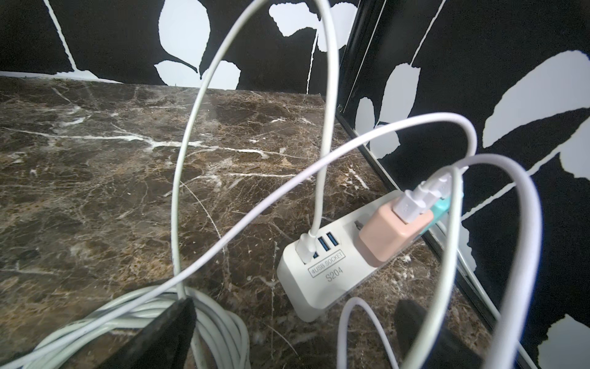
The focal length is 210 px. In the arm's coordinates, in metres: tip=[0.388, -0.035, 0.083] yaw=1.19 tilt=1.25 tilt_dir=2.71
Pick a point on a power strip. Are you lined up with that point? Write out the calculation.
Power strip: at (316, 282)
Going straight down, the gripper lands at: (277, 342)
Error right in the image ~ 0.024 m
Error up in the image ~ 0.029 m
Image right, in the arm's axes = (cos(yaw), sin(yaw)) = (cos(1.19), sin(1.19)) = (0.372, 0.928)
Image up, in the arm's axes = (-sin(yaw), cos(yaw)) = (-0.928, 0.372)
Move = error right * image right + error up * image up = 0.024 * (0.372, 0.928) + 0.029 * (-0.928, 0.372) = (-0.018, 0.033) m
Target = tip + move = (0.388, -0.035) + (-0.018, 0.033) = (0.370, -0.002) m
Length of the move = sqrt((-0.018)**2 + 0.033**2) = 0.038 m
Lined up (within 0.02 m)? 0.038 >= 0.02, so no
